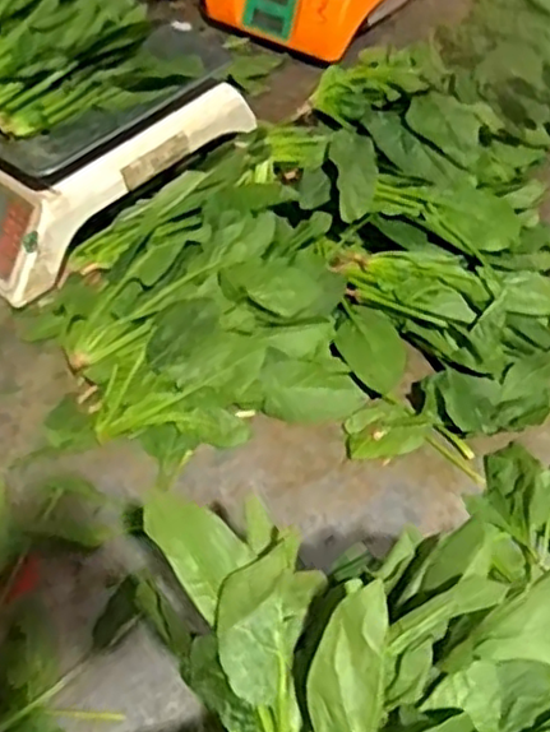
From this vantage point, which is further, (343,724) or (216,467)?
(216,467)

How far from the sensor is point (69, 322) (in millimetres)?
732

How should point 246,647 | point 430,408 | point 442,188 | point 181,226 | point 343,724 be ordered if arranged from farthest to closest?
point 181,226 > point 442,188 > point 430,408 > point 246,647 > point 343,724

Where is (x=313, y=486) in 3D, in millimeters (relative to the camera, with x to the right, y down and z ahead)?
(29, 90, 594)

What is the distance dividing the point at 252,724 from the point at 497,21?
2.504 feet

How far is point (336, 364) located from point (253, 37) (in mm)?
598

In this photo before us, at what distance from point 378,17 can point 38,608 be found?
85.5 centimetres

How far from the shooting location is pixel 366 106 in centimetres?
76.4

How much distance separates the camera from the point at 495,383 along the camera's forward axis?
63.2 centimetres

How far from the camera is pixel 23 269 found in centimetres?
75.5

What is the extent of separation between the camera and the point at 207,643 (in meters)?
0.373

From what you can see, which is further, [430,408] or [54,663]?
[430,408]

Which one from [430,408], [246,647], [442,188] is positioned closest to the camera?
[246,647]

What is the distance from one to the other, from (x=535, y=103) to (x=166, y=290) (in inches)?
15.99

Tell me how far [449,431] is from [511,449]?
4.7cm

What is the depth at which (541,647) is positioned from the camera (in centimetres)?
34.6

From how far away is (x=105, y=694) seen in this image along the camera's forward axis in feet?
1.677

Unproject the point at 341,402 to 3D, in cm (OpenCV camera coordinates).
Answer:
(5.3, 2.9, 63.6)

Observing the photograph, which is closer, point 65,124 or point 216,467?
point 216,467

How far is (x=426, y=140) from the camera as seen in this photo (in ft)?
2.335

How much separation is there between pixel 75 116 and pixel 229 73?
0.299 m

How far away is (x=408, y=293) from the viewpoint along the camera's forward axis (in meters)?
0.659

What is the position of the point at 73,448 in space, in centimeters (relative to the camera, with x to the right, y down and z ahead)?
(-15.9, 6.6, 64.4)
